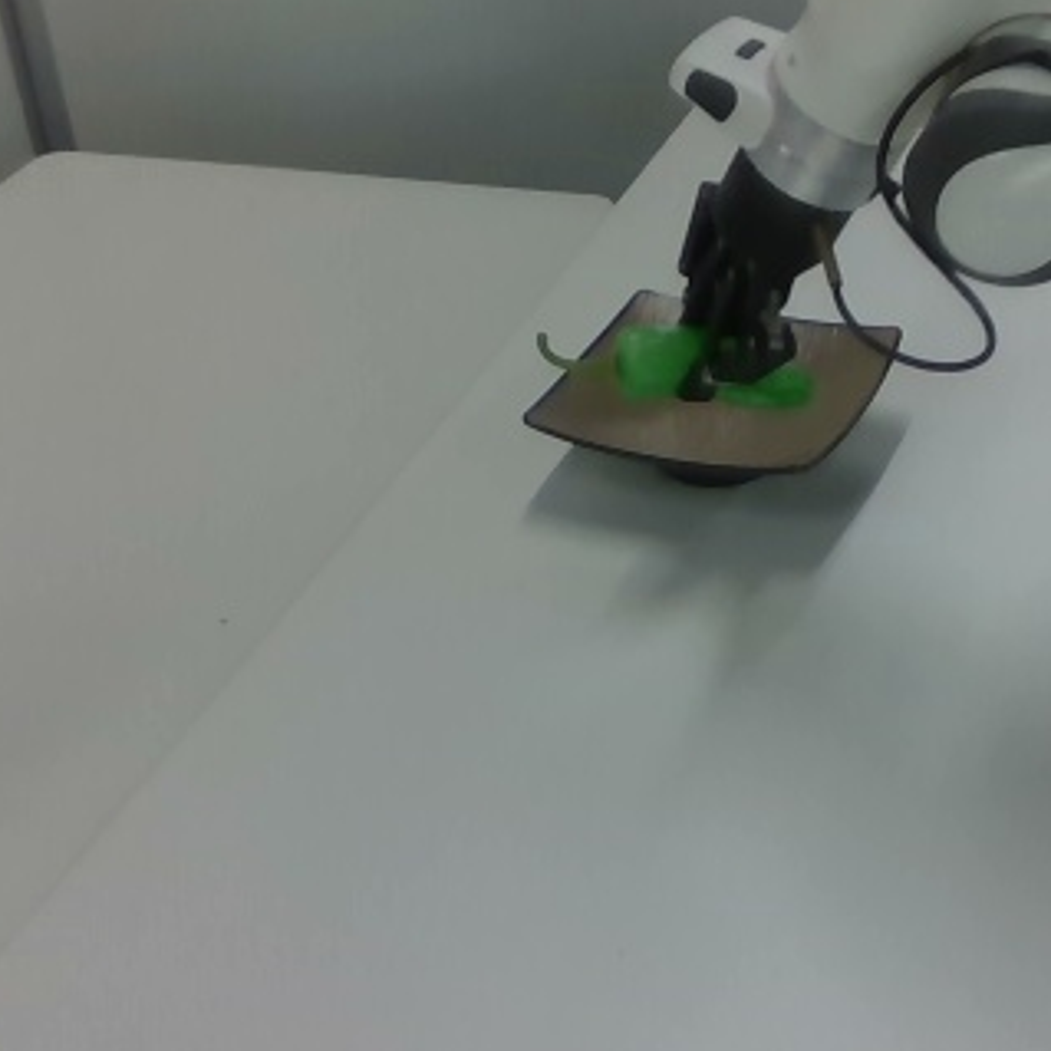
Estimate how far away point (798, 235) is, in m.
1.12
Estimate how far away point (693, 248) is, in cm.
122.7
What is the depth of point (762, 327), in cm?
115.8
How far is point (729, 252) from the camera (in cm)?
118.3
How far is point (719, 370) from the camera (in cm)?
119.0
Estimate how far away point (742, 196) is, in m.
1.12
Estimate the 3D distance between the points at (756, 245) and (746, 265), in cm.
3.6
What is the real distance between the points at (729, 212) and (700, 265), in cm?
8.0
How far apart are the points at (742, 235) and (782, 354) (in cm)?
7.3
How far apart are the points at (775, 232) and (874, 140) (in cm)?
8.3
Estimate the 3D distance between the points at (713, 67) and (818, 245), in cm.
11.6
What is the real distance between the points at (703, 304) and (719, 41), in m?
0.18
